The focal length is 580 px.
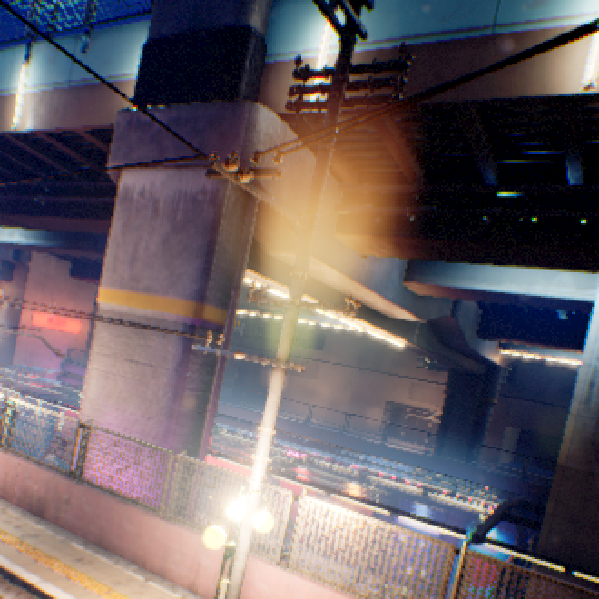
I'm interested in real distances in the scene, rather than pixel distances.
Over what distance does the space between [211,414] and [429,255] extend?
290 inches

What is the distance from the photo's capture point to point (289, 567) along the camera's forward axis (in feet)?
27.2

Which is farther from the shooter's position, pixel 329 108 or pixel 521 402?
pixel 521 402

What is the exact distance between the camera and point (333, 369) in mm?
57123

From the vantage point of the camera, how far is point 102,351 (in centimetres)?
1354

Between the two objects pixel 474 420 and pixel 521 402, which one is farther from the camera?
pixel 521 402

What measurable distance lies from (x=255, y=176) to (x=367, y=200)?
8.95 metres

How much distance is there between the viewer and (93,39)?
1680 cm

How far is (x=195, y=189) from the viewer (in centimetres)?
1299

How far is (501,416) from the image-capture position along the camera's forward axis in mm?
48937

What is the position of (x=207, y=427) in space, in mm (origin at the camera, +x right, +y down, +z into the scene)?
(-2049, 2902, 12619)

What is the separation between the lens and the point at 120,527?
10102 millimetres

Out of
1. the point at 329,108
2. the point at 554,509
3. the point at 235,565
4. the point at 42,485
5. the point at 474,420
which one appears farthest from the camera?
the point at 474,420

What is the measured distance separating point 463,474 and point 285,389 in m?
31.4

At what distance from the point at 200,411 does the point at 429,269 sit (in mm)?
10522

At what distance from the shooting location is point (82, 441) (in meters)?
11.0

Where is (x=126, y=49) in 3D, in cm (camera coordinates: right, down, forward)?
(-445, -615, 1605)

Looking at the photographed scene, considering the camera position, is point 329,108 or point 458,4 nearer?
point 329,108

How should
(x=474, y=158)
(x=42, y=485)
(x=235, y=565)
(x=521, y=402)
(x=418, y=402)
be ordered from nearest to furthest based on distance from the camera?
1. (x=235, y=565)
2. (x=42, y=485)
3. (x=474, y=158)
4. (x=521, y=402)
5. (x=418, y=402)

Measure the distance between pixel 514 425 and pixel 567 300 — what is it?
33140mm

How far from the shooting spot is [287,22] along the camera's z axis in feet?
44.6

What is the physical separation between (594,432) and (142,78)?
49.7 ft

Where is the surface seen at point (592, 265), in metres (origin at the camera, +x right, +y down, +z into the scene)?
(6.70, -0.63, 14.07)
